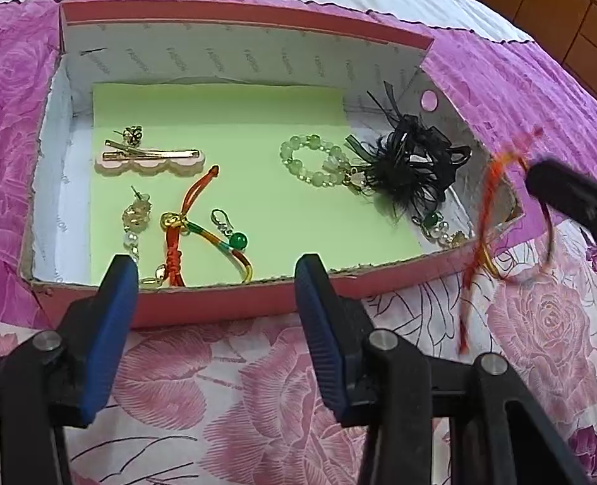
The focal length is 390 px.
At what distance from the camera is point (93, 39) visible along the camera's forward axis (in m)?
0.185

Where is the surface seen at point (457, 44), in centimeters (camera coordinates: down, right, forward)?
(-30.7, 28.2, 55.1)

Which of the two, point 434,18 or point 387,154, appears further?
point 434,18

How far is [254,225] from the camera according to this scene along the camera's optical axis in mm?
219

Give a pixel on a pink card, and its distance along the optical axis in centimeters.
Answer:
[148, 156], 21.3 centimeters

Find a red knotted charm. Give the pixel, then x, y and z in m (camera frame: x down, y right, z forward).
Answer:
[194, 223], at (-0.010, -0.055, 0.202)

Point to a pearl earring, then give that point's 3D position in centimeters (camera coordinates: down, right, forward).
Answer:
[136,219], at (-1.1, -8.5, 19.4)

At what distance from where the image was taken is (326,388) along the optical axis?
8.7 centimetres

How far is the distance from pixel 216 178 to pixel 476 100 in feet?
1.107

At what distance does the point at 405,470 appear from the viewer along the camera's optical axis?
55 mm

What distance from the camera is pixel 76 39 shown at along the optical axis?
7.08 inches

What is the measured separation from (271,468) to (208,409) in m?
0.039

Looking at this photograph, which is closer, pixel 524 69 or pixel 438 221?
pixel 438 221

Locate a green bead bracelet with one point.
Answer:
(311, 160)

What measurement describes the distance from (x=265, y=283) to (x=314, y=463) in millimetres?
89

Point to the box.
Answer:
(218,311)

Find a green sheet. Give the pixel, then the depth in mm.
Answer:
[251, 120], 265 mm

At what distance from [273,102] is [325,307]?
21.1cm

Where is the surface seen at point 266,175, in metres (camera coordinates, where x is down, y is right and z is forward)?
(-0.042, -0.020, 0.243)

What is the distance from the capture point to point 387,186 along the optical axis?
258 mm

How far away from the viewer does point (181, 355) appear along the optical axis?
0.165 m

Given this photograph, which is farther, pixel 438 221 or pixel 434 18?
pixel 434 18

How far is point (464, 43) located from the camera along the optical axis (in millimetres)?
565
